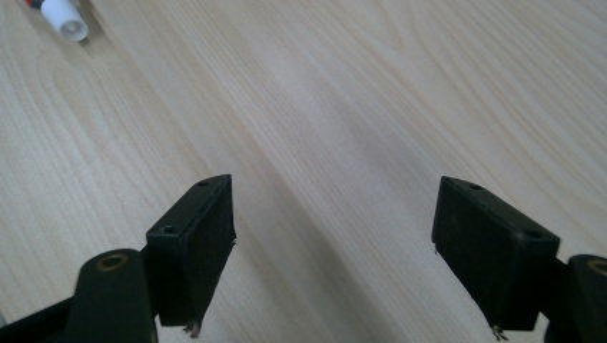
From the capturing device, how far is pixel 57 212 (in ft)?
0.48

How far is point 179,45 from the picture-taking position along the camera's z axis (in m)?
0.17

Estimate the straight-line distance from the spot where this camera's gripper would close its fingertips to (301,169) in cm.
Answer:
5.1

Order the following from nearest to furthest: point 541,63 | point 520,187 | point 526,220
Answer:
1. point 526,220
2. point 520,187
3. point 541,63

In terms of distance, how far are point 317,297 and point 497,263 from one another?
94 mm

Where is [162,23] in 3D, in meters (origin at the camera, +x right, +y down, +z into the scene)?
(-0.079, -0.084, 0.175)

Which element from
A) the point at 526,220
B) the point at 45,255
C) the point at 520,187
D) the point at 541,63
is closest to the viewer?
the point at 526,220

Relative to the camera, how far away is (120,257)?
6.5 cm

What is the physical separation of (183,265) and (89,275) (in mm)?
17

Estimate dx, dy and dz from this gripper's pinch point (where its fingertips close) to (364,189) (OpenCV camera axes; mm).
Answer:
(23, 3, 50)

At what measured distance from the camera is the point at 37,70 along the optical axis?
0.529 feet

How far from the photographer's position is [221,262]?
0.09 metres

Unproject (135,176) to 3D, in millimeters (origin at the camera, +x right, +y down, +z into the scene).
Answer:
(-83, 3, 153)

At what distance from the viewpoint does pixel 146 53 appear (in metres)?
0.17

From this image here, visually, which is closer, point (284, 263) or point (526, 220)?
point (526, 220)

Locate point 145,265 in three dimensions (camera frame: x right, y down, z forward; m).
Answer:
(-0.034, 0.020, 0.066)

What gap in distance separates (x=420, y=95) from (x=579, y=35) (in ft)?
0.40

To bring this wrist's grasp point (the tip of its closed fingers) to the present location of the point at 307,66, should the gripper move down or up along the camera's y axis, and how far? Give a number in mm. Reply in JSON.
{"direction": "up", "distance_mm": 66}

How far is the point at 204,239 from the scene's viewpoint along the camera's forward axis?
0.246 ft

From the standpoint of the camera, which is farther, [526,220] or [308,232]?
[308,232]

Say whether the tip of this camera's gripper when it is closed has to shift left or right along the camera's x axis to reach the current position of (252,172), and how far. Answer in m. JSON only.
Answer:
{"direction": "left", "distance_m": 0.034}

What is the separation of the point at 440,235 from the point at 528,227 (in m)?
0.03

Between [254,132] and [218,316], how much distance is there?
0.298 ft

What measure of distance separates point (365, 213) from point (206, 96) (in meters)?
0.10

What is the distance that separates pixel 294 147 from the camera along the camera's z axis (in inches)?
6.47

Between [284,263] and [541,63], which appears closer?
[284,263]

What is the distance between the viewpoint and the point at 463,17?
0.20 metres
